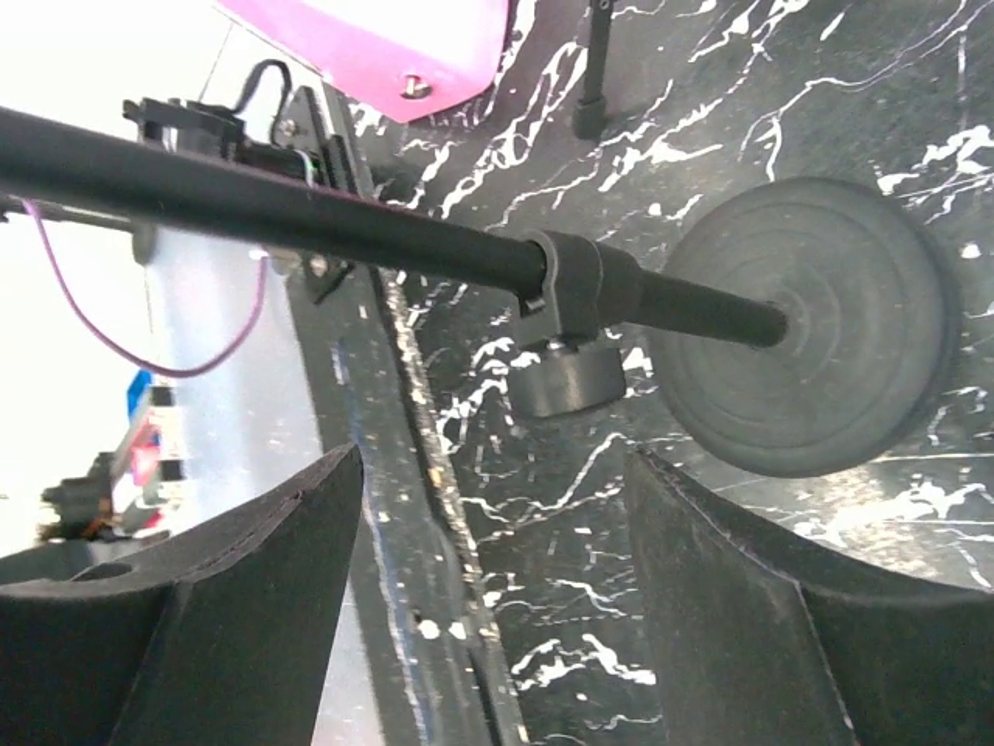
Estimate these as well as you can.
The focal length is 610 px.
On which side, left or right, of the fingers is the round-based stand near column 813, row 404?
=> Right
How far forward must the end effector still travel before its fingertips draw even with the round-based stand near column 813, row 404?
=> ~5.6 cm
